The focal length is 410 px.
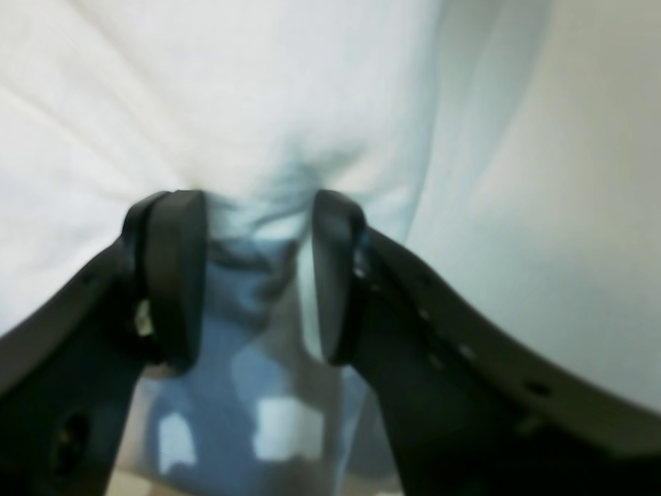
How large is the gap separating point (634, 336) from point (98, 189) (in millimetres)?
192

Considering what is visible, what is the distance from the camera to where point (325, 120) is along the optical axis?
11.4 cm

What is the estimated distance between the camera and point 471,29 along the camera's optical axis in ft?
0.512

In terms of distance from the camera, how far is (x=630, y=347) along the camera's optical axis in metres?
0.164

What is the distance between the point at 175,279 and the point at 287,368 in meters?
0.051

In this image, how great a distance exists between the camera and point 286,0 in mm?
125

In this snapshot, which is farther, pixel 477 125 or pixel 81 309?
pixel 477 125

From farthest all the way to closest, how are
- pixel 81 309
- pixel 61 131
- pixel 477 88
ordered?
1. pixel 477 88
2. pixel 61 131
3. pixel 81 309

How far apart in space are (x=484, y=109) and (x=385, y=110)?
6.0cm

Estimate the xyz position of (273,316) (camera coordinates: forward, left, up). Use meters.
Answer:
(0.119, 0.017, -0.020)

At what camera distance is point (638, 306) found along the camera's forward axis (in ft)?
0.536

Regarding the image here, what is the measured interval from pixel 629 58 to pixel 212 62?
0.148m

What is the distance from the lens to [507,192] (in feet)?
0.527

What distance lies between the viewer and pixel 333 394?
12.1 cm

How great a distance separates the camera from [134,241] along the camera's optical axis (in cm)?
8.1

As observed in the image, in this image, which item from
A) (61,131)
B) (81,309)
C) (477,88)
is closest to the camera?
(81,309)

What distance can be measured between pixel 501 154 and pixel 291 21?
9.0 cm

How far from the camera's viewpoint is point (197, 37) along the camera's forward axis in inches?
4.73

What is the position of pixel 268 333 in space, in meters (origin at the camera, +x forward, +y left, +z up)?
(0.119, 0.018, -0.025)

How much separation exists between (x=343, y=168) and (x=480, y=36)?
0.085 meters

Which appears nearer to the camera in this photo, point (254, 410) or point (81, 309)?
point (81, 309)

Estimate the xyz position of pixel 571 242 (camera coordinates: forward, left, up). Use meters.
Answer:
(0.162, -0.087, 0.002)

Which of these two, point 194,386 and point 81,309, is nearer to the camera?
point 81,309
